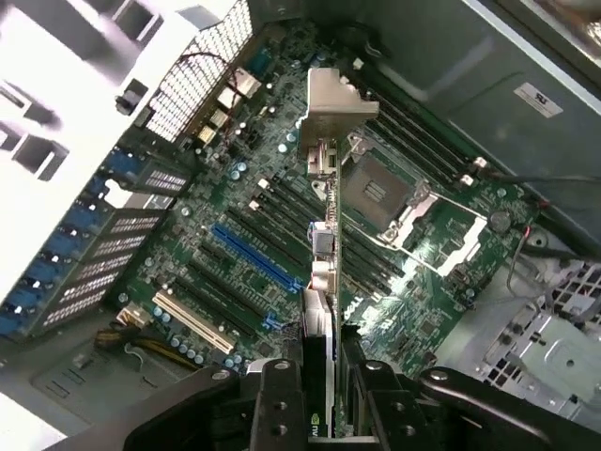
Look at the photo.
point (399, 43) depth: 29.3 cm
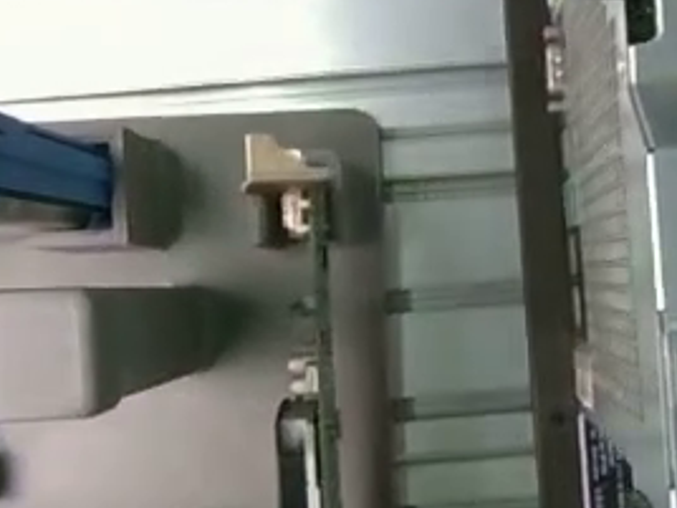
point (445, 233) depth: 36.3 cm
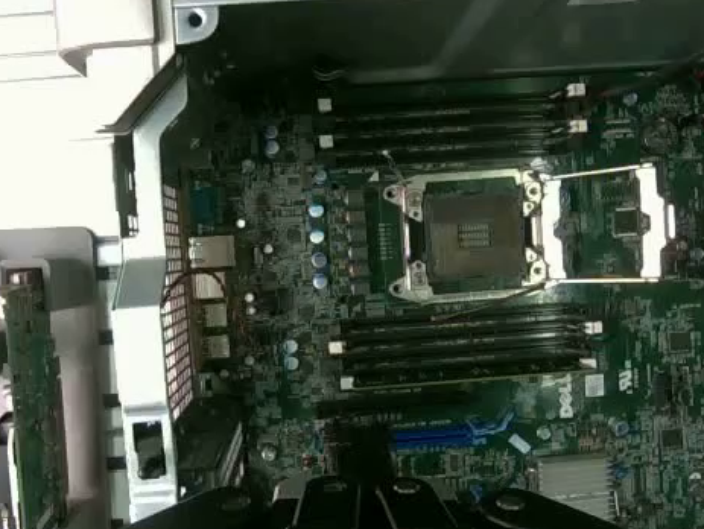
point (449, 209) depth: 35.3 cm
